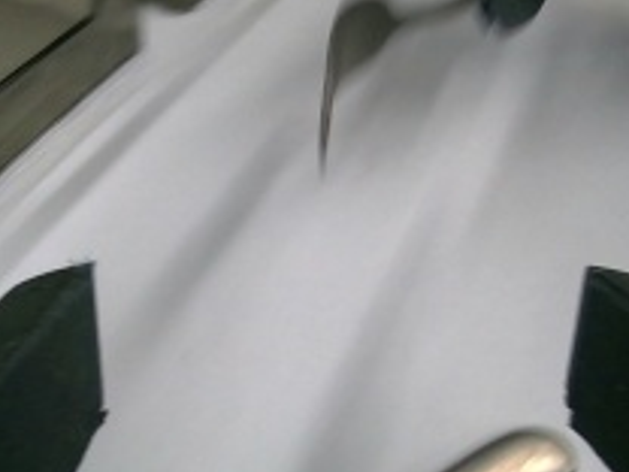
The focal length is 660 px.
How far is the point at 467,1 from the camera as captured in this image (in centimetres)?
21.9

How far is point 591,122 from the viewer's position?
0.297 metres

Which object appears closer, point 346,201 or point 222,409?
point 222,409

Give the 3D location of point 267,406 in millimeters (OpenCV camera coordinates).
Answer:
(-13, 48, 182)

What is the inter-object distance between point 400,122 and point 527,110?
0.199 feet

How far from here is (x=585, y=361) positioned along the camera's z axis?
0.094 meters

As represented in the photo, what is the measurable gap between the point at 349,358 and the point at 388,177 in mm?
85

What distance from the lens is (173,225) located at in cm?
22.4

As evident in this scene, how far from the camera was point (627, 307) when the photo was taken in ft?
0.283

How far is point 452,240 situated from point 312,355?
7.3 centimetres

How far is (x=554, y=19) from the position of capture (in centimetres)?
35.6

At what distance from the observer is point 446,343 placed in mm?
206

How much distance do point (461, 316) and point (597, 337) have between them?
0.124 meters

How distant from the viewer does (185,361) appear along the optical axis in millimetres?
188

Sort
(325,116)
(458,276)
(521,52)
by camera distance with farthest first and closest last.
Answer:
(521,52), (325,116), (458,276)

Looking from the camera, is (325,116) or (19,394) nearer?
(19,394)

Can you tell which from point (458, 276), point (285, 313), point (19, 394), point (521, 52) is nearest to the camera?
point (19, 394)

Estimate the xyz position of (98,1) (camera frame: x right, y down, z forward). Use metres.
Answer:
(-0.082, -0.089, 0.248)

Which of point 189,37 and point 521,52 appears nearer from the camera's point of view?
point 189,37

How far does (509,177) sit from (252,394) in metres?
0.141

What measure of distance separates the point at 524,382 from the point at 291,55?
7.07 inches

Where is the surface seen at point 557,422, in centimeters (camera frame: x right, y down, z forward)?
(7.0, 5.4, 19.2)

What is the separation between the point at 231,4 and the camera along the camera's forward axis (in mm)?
327
